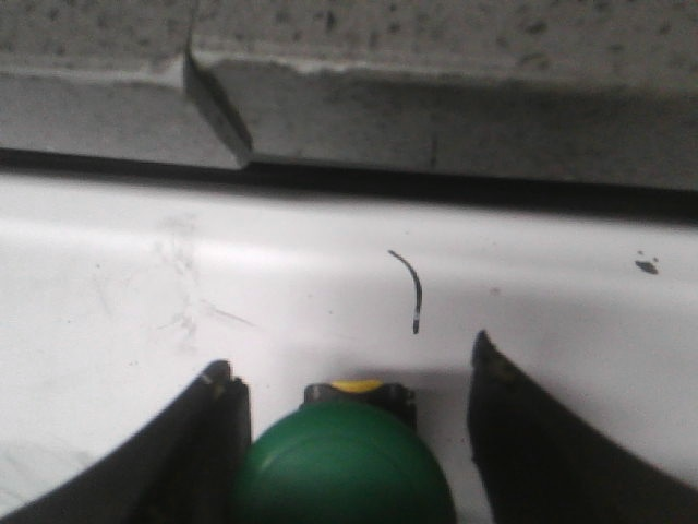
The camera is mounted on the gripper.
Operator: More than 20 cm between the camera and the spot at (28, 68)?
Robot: no
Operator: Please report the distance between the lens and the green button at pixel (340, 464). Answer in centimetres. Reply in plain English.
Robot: Relative to the camera, the green button at pixel (340, 464) sits at a depth of 9.0 cm.
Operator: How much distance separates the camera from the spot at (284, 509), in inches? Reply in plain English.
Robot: Looking through the camera, the spot at (284, 509) is about 3.5 in away.
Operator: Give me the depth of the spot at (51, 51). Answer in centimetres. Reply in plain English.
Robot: The distance between the lens and the spot at (51, 51) is 9.4 cm.
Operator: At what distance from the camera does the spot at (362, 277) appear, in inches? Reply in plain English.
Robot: From where the picture was taken, the spot at (362, 277) is about 6.9 in away.
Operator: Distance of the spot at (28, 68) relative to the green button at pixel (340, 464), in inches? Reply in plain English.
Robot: The segment joining the green button at pixel (340, 464) and the spot at (28, 68) has a length of 3.4 in.
